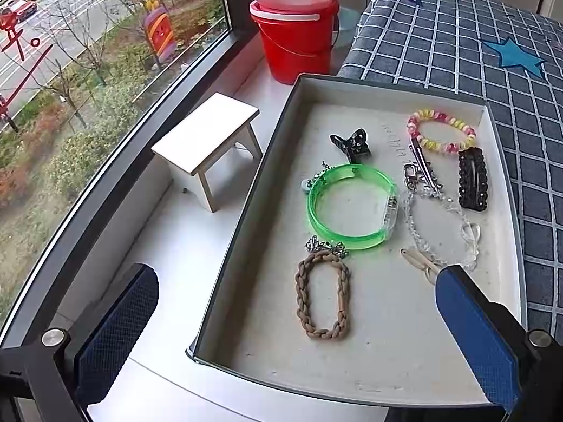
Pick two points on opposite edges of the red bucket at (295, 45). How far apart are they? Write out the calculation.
True size: about 26.7 cm
Edge pixels: (262, 43), (333, 40)
Apparent size = sqrt((333 - 262)^2 + (43 - 40)^2) = 71 px
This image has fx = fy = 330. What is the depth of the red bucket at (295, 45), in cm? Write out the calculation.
Depth = focal length * true size / apparent size = 330 * 26.7 / 71 = 124.1 cm
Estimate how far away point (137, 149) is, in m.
0.884
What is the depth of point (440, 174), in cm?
29.1
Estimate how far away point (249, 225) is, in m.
0.247
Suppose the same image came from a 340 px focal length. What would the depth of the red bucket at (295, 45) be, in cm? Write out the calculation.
Depth = focal length * true size / apparent size = 340 * 26.7 / 71 = 127.9 cm
